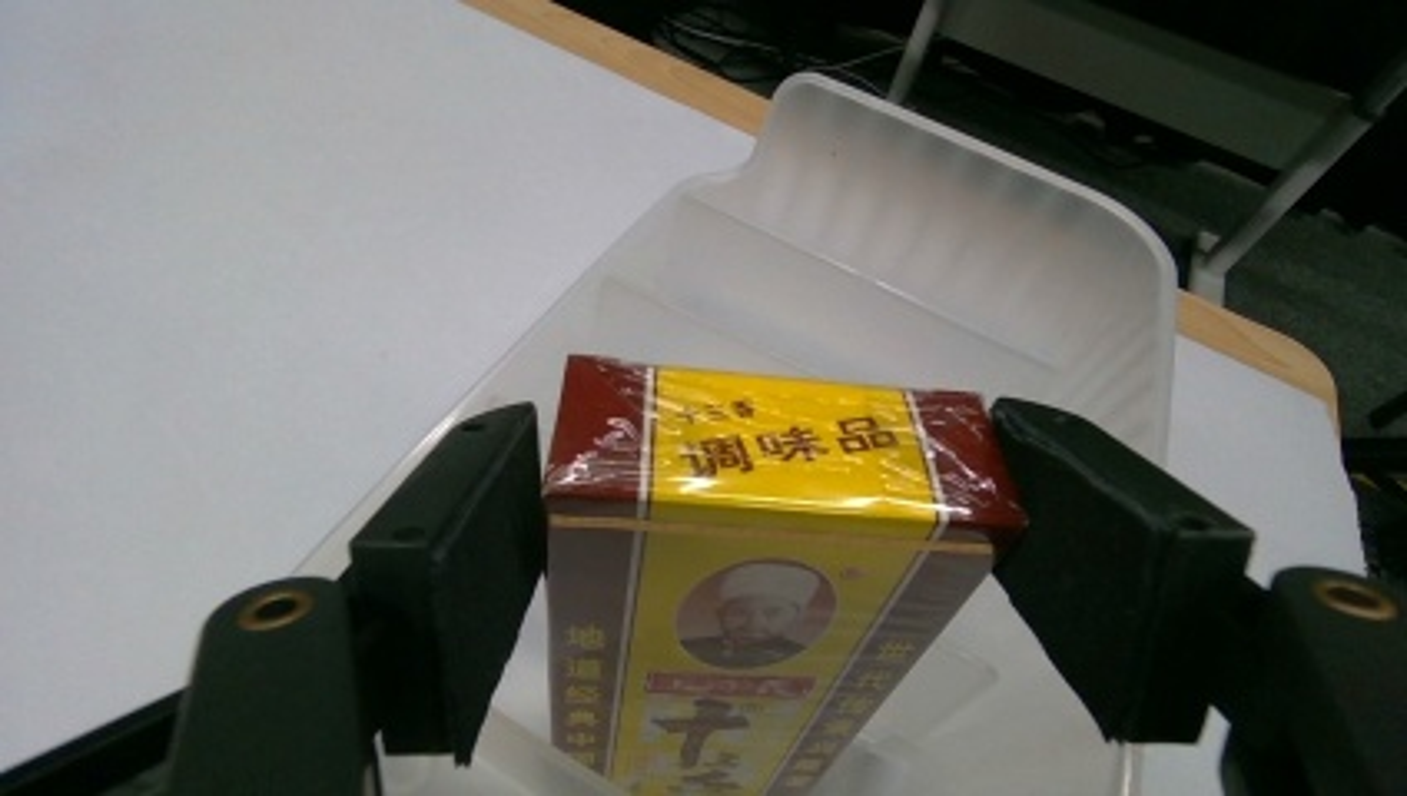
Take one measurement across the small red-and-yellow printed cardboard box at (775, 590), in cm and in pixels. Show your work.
Physical size ≈ 4.9 cm
Endpoints: (550, 569), (956, 608)
Size in the image = √((956 − 550)² + (608 − 569)²) = 408 px
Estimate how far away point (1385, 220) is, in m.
1.836
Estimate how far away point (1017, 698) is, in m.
0.148
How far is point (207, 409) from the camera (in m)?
0.220
